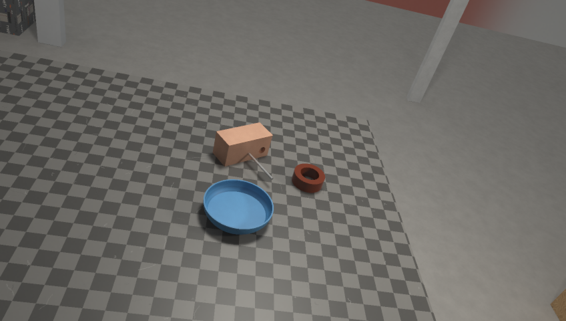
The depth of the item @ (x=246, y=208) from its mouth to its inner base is 2 cm.
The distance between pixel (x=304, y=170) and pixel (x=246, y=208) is 14 cm.
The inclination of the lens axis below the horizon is 36 degrees.
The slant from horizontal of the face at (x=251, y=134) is 0 degrees.
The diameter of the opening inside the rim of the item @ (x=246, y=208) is 10 cm.
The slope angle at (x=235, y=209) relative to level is 0 degrees.
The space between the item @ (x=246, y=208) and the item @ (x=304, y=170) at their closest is 8 cm.
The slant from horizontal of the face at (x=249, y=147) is 90 degrees.
